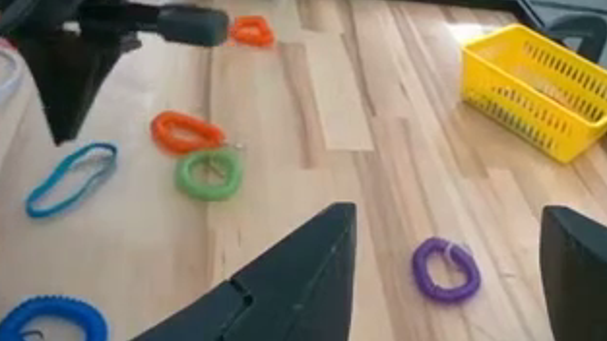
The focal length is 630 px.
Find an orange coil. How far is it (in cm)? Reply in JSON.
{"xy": [183, 134], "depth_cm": 49.3}
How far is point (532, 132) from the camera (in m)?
0.583
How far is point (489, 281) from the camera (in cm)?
44.0
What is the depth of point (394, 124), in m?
0.570
